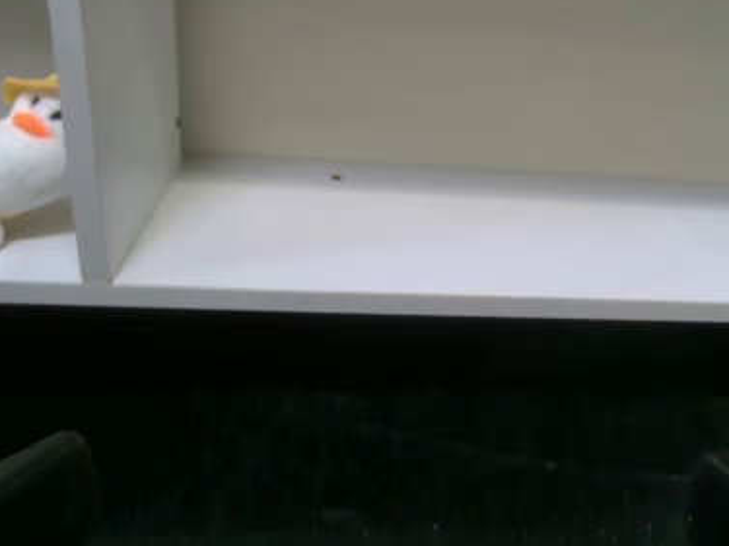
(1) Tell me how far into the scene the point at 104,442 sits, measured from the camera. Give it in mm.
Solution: 349 mm.
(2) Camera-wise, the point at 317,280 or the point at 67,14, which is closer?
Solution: The point at 67,14.
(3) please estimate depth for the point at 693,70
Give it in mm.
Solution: 467 mm.
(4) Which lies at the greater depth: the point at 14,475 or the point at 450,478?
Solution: The point at 450,478.
